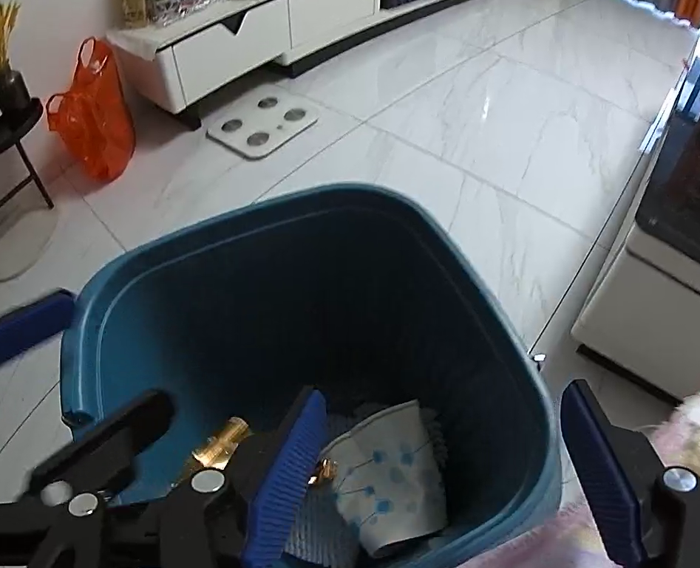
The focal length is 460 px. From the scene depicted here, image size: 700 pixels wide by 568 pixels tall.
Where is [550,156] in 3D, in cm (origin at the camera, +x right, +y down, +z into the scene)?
(61.0, -40.4, 127.4)

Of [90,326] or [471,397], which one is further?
[471,397]

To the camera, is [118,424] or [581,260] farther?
[581,260]

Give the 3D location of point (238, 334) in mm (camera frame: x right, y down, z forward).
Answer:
(-70, 30, 274)

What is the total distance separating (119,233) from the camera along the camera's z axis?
1145 millimetres

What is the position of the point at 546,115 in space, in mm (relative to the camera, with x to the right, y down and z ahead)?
(671, -602, 1412)

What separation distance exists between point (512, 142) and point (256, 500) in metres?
1.430

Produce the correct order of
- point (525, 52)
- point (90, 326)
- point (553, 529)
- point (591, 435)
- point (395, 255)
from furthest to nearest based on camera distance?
1. point (525, 52)
2. point (395, 255)
3. point (90, 326)
4. point (553, 529)
5. point (591, 435)

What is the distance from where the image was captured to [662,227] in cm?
55.4

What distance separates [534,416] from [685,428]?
0.070 meters

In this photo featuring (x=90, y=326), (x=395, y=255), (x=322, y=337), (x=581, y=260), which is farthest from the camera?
(x=581, y=260)

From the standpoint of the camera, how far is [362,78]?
1554 mm

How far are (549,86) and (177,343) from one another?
1.750 metres

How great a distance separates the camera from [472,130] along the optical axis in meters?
1.348

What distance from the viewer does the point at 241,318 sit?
27.0cm

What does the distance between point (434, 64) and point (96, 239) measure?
53.49 inches

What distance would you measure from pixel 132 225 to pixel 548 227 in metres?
1.125

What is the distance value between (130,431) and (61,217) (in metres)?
1.412

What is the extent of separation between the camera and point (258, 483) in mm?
77

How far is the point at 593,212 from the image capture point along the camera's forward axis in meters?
1.125

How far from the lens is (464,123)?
1372 mm

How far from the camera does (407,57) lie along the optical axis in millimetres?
1661

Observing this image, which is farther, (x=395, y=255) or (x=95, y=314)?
(x=395, y=255)
